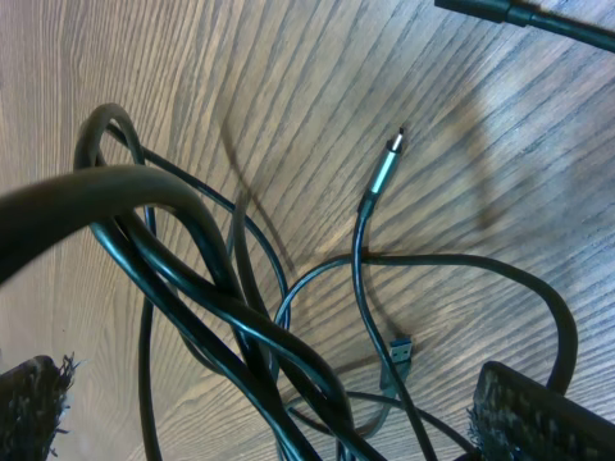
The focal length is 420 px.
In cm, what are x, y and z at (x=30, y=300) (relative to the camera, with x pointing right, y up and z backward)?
(-41.4, -10.4, -58.7)

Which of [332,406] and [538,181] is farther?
[538,181]

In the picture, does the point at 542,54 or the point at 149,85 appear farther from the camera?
the point at 149,85

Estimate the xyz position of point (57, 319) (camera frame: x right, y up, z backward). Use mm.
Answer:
(-353, -125, -557)

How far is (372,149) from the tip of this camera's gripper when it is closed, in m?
0.12

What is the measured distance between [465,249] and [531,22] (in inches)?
3.53

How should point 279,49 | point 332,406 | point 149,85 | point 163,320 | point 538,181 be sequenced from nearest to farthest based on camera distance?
1. point 332,406
2. point 538,181
3. point 279,49
4. point 149,85
5. point 163,320

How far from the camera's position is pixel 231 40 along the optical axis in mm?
198

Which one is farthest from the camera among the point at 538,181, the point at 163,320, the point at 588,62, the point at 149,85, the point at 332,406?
the point at 163,320

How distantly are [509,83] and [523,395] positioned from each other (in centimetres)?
11.0

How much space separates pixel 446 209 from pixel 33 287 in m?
0.58

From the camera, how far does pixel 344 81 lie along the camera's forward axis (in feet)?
0.59

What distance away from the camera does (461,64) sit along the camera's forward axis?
15.3 cm

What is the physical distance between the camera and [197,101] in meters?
0.23

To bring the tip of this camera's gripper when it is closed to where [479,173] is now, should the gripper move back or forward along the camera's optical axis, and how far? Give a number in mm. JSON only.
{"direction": "forward", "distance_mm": 73}

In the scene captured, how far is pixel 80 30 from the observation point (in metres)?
0.25

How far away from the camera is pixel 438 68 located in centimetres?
15.7

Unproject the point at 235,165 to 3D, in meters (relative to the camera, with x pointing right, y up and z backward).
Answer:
(-0.042, 0.037, -0.235)

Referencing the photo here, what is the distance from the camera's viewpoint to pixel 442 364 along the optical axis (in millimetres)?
223

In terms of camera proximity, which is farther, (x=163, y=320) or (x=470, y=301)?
(x=163, y=320)

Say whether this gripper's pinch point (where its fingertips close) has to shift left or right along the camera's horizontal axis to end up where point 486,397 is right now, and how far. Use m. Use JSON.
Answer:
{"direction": "right", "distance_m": 0.047}

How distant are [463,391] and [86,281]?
380 millimetres

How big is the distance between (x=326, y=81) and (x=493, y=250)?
0.10 meters

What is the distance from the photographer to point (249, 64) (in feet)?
0.65

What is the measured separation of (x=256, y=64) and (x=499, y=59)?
0.10 m

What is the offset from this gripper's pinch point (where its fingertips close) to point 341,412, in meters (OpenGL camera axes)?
(0.015, -0.009, -0.005)

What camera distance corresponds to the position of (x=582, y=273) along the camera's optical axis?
0.546ft
